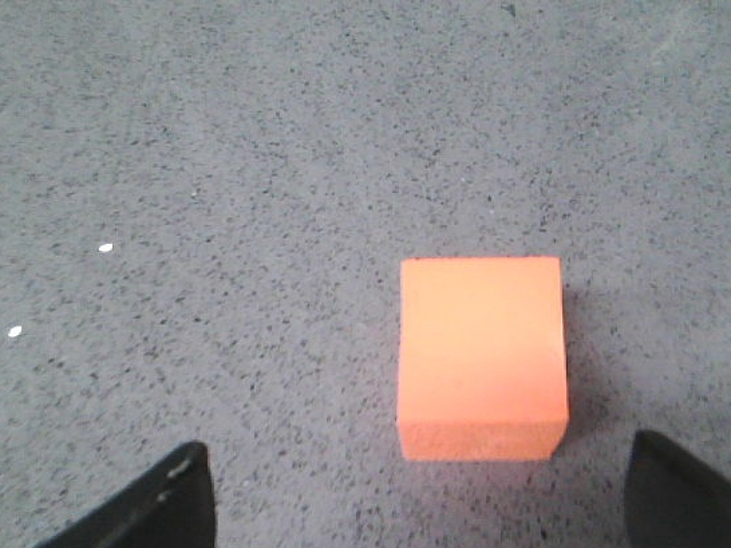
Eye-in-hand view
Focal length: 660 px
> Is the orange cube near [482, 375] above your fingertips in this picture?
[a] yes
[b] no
a
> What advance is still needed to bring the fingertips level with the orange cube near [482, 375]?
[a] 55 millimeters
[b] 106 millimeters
b
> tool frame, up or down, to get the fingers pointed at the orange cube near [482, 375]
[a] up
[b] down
b
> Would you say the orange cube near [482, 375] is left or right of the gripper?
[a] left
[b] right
b
